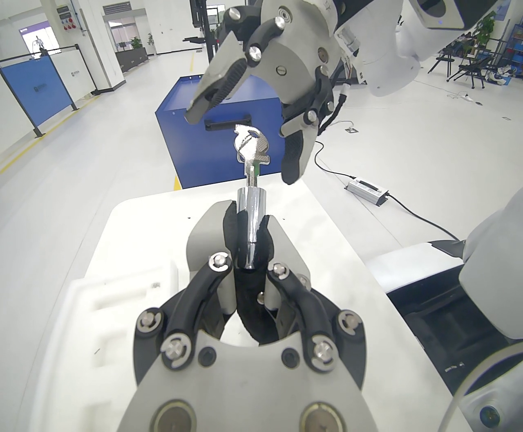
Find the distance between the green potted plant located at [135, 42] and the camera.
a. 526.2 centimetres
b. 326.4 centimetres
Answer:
a
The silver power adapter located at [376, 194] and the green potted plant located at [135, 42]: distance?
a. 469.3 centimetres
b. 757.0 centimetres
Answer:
b
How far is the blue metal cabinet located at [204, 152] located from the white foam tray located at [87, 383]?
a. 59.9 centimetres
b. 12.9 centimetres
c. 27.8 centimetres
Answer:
a
